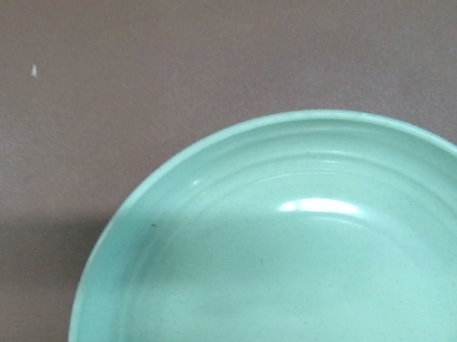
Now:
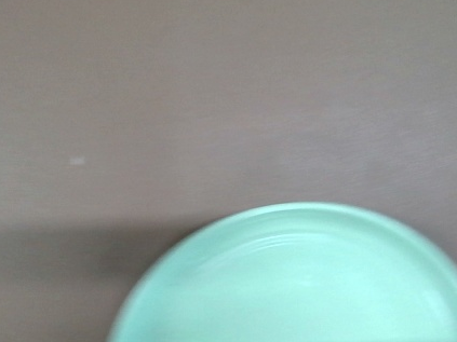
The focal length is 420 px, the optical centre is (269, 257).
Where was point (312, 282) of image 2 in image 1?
[330, 223]
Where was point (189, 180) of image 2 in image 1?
[174, 95]
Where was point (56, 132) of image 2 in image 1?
[6, 33]
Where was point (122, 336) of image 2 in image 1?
[87, 286]
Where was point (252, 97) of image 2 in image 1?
out of view
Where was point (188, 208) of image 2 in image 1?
[173, 131]
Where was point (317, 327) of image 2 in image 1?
[335, 281]
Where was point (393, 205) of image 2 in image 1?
[433, 126]
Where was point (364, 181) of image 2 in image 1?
[396, 95]
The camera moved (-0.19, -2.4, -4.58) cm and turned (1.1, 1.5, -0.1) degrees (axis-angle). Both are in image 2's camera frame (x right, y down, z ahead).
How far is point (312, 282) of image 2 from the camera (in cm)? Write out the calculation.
Match in image 1: (330, 223)
Lens distortion: small
With the camera's turn undone = (330, 223) rotated by (-1.1, -1.5, 0.1) degrees = (319, 231)
Parallax in y = 231 - 282 = -51 px
Pixels from centre = 231 - 257 = -26 px
Depth = (focal length · move down - pixels from centre · move ahead) / parallax = (420 · (-2.4) - (-26) · (-4.58)) / (-51) = (-1008 - 119.08) / (-51) = -1127.08 / (-51) = 22.1 cm
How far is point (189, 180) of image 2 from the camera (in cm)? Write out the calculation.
Match in image 1: (174, 95)
Lens distortion: small
With the camera's turn undone = (174, 95) rotated by (-1.1, -1.5, 0.1) degrees = (163, 103)
Parallax in y = 103 - 180 = -77 px
Pixels from centre = 103 - 257 = -154 px
Depth = (focal length · move down - pixels from centre · move ahead) / parallax = (420 · (-2.4) - (-154) · (-4.58)) / (-77) = (-1008 - 705.32) / (-77) = -1713.32 / (-77) = 22.3 cm
